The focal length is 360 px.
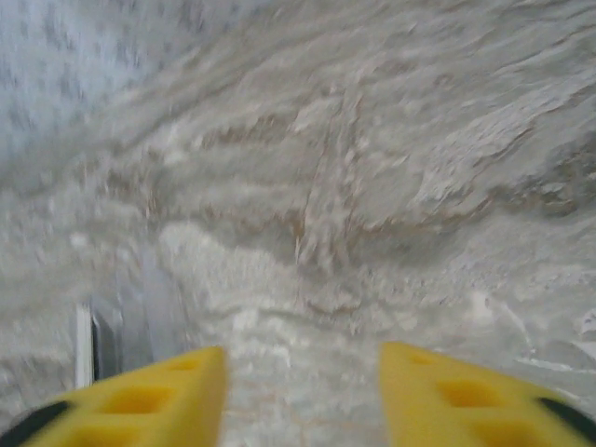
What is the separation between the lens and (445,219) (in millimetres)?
255

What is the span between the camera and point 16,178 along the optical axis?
58.8cm

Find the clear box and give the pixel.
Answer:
(121, 326)

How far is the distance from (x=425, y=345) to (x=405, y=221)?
0.289 feet

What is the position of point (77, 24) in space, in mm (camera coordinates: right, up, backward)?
(-299, 269, -486)

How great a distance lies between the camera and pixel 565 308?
20.3cm

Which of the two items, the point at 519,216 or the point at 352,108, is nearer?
the point at 519,216

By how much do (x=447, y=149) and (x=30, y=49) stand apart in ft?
1.881

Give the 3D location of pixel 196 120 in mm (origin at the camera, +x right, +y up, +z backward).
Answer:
(-125, 125, -440)

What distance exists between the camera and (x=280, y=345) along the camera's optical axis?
267 millimetres

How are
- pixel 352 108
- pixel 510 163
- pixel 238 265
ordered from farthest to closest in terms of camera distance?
pixel 352 108 → pixel 238 265 → pixel 510 163

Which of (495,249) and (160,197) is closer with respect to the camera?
(495,249)

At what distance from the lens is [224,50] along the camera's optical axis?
484 mm

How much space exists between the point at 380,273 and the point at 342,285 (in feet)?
0.096

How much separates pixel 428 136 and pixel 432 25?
13.1cm

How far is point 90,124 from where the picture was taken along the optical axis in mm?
559

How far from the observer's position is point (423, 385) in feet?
0.225

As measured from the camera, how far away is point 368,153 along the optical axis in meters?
0.309
